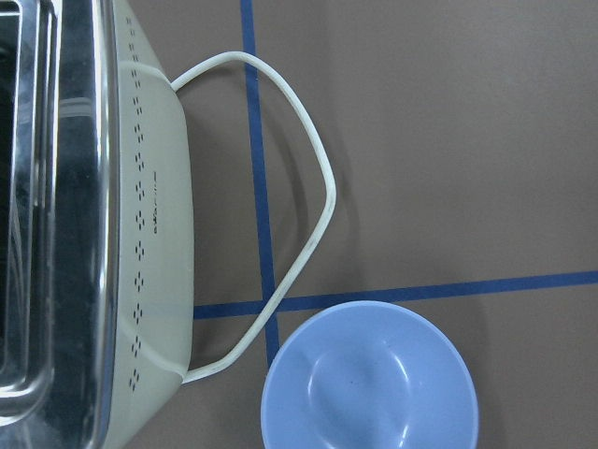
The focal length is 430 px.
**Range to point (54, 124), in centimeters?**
16

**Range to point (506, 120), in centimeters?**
36

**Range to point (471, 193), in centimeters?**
35

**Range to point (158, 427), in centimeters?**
32

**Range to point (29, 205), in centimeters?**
16

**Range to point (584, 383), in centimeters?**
33

